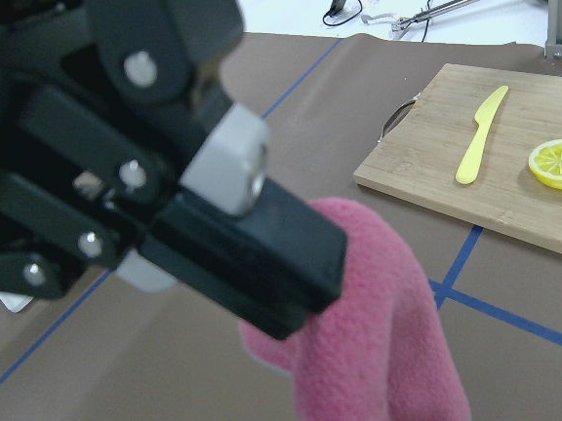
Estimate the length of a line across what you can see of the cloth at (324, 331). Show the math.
Physical size ≈ 5.8 cm
Opposite edges: (254, 355), (432, 296)
Apparent size = √((432 - 254)² + (355 - 296)²) = 188 px
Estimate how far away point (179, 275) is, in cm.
10.7
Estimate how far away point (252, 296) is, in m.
0.105
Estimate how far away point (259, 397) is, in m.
0.416
